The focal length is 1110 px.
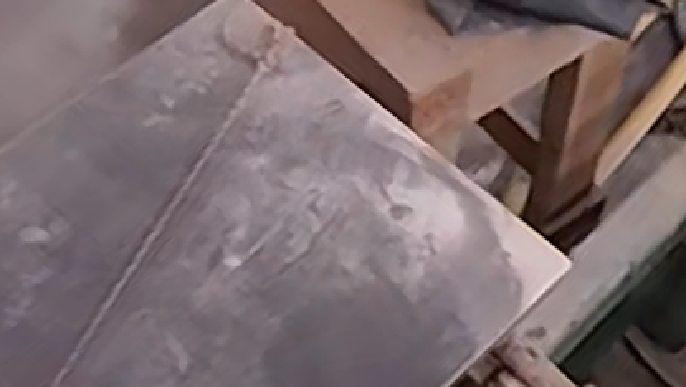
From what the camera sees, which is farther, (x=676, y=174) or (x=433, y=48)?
(x=676, y=174)

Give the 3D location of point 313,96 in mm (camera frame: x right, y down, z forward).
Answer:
(-19, -62, 711)

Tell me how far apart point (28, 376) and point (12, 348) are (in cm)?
2.1

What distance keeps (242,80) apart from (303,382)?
0.655ft

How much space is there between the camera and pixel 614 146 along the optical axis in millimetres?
1306

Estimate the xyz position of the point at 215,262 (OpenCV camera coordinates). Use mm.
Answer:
(-76, 41, 658)

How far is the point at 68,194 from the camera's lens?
66.4 centimetres

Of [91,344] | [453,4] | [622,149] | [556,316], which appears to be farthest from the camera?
[622,149]

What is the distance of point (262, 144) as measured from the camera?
692mm

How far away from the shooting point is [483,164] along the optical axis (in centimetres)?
131.3

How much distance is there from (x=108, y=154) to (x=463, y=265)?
8.96 inches

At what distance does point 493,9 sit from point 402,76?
0.077m

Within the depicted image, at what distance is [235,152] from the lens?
68.7cm

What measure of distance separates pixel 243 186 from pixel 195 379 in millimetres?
125

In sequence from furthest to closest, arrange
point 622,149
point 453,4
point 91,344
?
point 622,149, point 453,4, point 91,344

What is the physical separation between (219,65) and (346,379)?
0.217 meters

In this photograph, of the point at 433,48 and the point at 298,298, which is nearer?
the point at 298,298

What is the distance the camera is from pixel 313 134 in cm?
69.9

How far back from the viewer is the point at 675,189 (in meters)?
0.966

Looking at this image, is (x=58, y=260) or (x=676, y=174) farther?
(x=676, y=174)

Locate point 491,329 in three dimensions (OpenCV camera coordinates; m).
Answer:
(0.087, 0.080, 0.651)

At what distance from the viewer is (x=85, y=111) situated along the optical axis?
0.706 meters

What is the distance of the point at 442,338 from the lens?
0.647 metres
